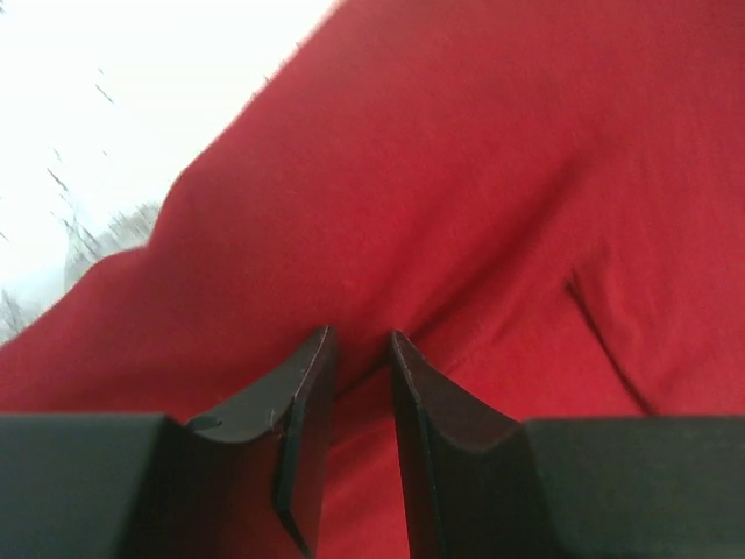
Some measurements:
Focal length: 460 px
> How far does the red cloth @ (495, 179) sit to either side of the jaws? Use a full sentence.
Measured left/right from the fingertips, the red cloth @ (495, 179) sits 4.4 cm right.
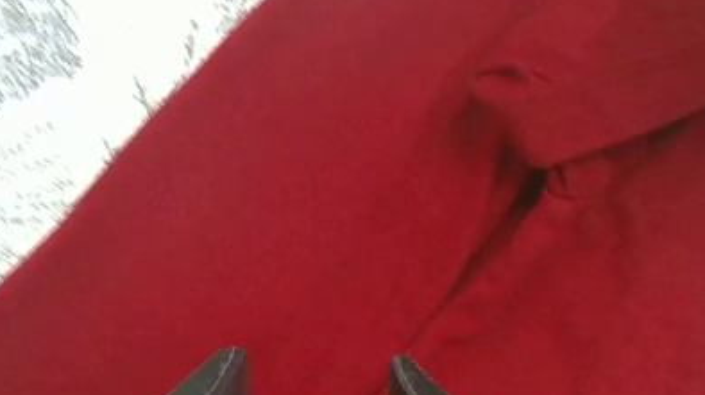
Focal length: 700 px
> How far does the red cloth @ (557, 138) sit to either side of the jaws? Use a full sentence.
Measured left/right from the fingertips, the red cloth @ (557, 138) sits 7.8 cm right.
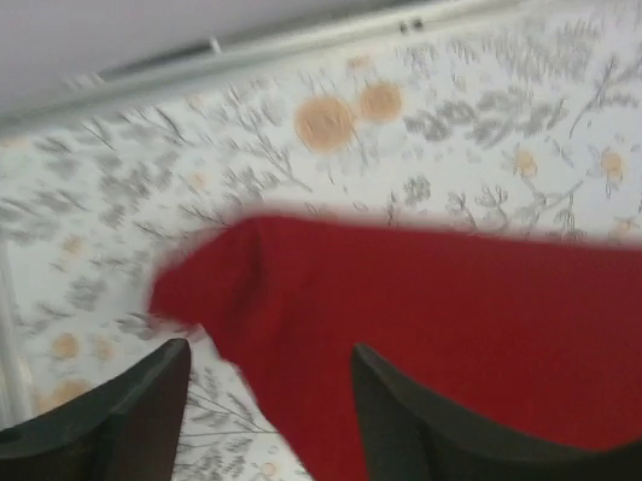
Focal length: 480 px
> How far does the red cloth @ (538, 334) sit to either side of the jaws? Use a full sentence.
Measured left/right from the fingertips, the red cloth @ (538, 334) sits 16.9 cm right.
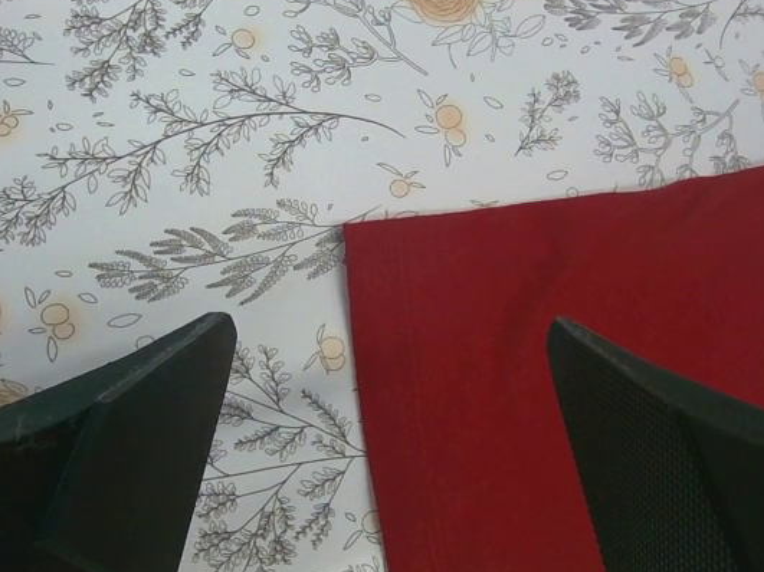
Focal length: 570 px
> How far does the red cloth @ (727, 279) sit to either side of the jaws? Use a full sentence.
Measured left/right from the fingertips, the red cloth @ (727, 279) sits 17.0 cm right.
